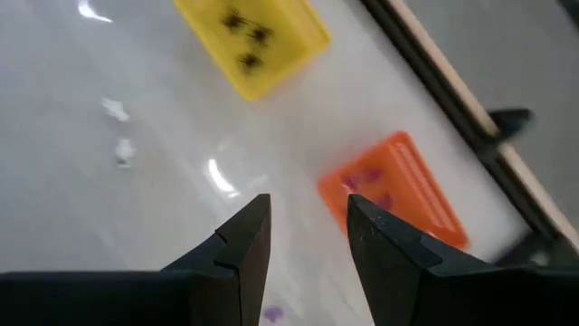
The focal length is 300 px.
The gap from the gripper tips to the small black spider at x=232, y=21 is around 31 cm.
To face the yellow basket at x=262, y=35 head-on, the hand should translate 4 cm to the left and 7 cm up.
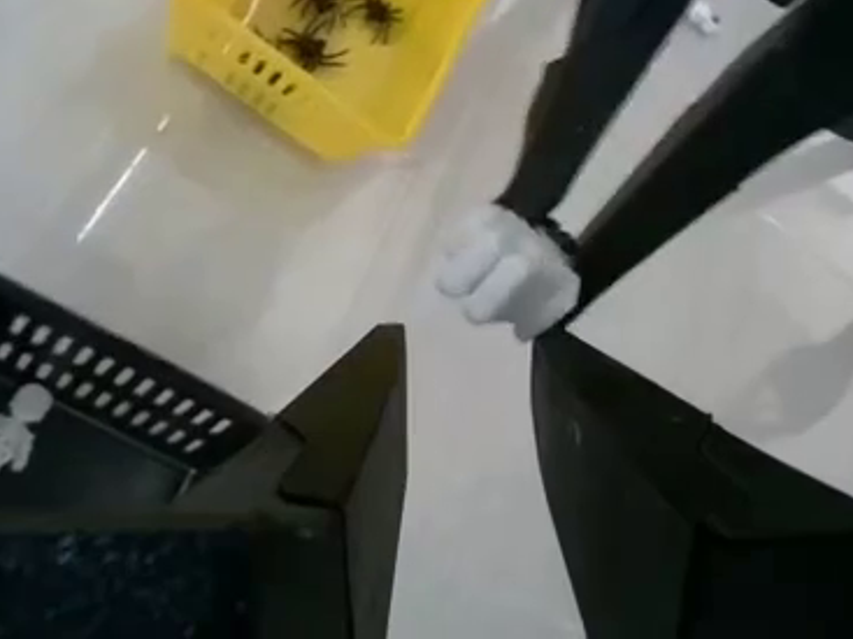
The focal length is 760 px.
The gap from the gripper tips to the black basket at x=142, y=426 is around 18 cm.
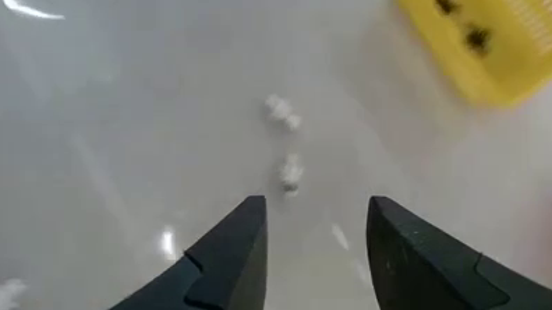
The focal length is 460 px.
The gap from the gripper tips to the yellow basket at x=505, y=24 is around 38 cm.
